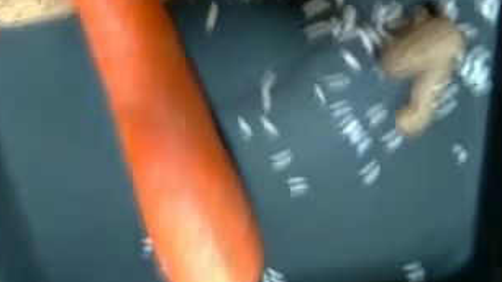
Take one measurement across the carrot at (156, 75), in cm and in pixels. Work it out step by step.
Actual span ~ 2.0 cm
Opposite edges: (107, 94), (189, 64)
Apparent span = sqrt((189 - 107)**2 + (94 - 64)**2) = 87 px
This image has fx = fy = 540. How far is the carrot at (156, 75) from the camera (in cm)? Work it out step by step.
Distance = focal length * actual span / apparent span = 540 * 2.0 / 87 = 12.4 cm
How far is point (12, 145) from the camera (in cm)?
15.6
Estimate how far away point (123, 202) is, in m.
0.168
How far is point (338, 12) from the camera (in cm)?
14.6
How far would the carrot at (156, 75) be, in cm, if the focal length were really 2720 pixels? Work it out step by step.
Distance = focal length * actual span / apparent span = 2720 * 2.0 / 87 = 62.5 cm
